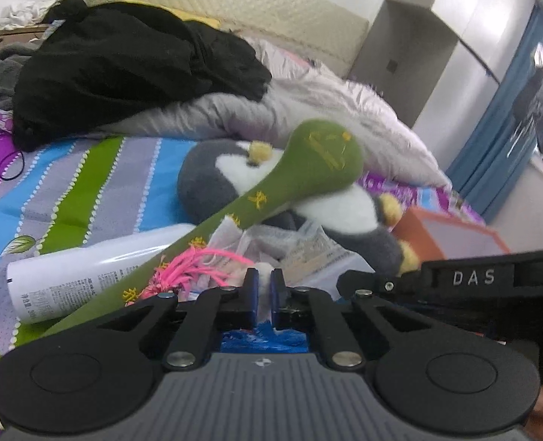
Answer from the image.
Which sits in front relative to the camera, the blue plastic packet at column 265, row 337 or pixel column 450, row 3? The blue plastic packet at column 265, row 337, it seems.
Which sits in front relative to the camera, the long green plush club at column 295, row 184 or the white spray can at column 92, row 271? The white spray can, it seems.
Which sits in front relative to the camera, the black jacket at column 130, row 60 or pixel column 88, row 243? Pixel column 88, row 243, it seems.
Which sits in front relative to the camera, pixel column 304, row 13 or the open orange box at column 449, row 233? The open orange box at column 449, row 233, it seems.
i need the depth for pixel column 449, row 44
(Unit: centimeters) It's 133.4 centimeters away.
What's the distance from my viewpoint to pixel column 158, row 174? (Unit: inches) Estimated at 14.9 inches.
